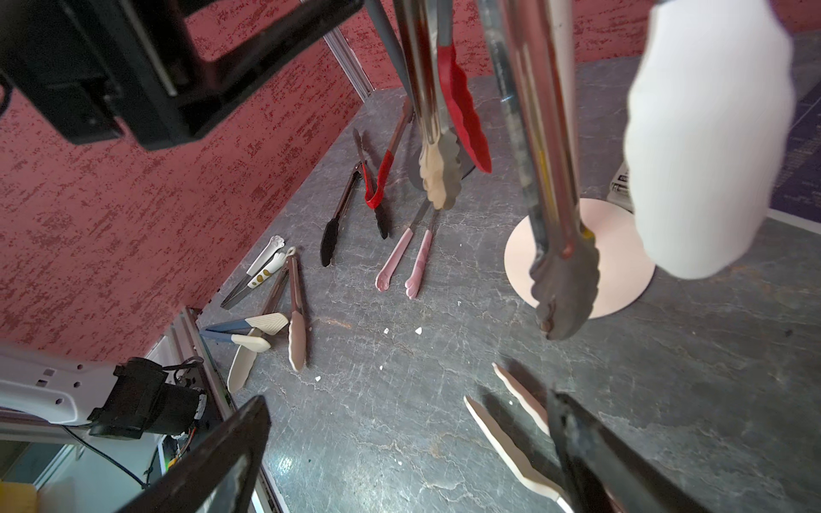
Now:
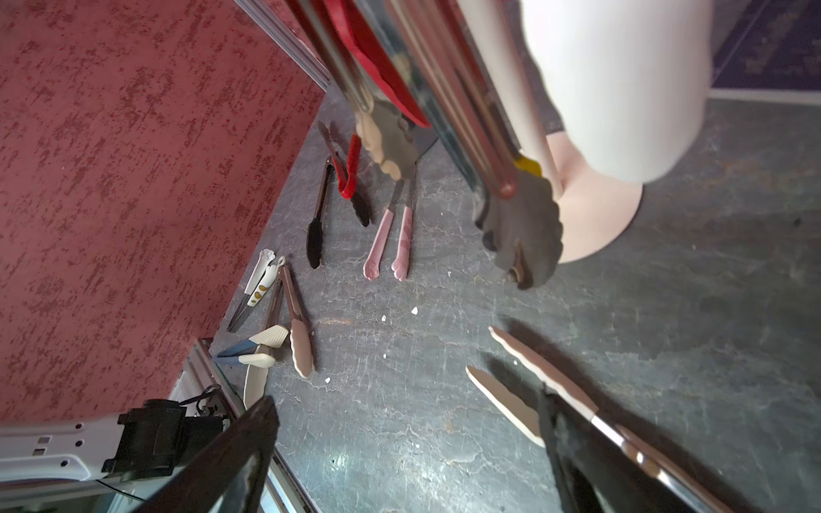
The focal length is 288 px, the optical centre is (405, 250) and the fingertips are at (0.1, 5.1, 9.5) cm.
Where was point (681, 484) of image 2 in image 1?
out of view
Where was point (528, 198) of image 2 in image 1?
[576, 261]
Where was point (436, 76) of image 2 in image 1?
[538, 143]
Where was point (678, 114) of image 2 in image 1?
[737, 225]
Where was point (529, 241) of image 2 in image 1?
[563, 298]
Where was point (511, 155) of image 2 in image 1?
[577, 222]
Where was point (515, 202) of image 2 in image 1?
[567, 263]
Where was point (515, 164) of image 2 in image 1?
[578, 231]
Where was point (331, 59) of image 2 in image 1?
[422, 98]
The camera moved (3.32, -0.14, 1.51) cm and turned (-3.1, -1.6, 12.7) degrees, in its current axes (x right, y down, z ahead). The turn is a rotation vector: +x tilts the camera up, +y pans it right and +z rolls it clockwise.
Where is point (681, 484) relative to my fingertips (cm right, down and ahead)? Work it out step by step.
In image 1: out of view, so can't triangulate
Depth: about 16.8 cm
Right of the camera: about 16.1 cm
Down from the camera: about 12.8 cm
From the fingertips = (right, down, depth) - fingertips = (16.1, 12.8, 16.8) - (0.1, 5.1, 9.5) = (16.0, 7.7, 7.3) cm
Would the fingertips close on that exact spot? no
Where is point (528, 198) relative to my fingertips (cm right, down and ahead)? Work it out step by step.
In image 1: (576, 261)
Lens distortion: small
Without the rotation = (576, 261) rotated by (3.1, 1.6, -12.7) degrees = (584, 206)
Shift in x = 584 - 528 = 56 px
Pixels from centre = 584 - 405 = 179 px
Depth = (focal length * move right - pixels from centre * move ahead) / shift = (288 * 3.32 - 179 * 1.51) / 56 = (956.16 - 270.29) / 56 = 685.87 / 56 = 12.2 cm
Right of the camera = (x - centre x) * depth / focal length = (528 - 405) * 12.2 / 288 = 5.2 cm
Down from the camera = (y - centre y) * depth / focal length = (198 - 250) * 12.2 / 288 = -2.2 cm
From the fingertips = (right, down, depth) - fingertips = (5.2, -2.2, 12.2) - (0.1, 5.1, 9.5) = (5.1, -7.3, 2.7) cm
Would the fingertips close on that exact spot? no
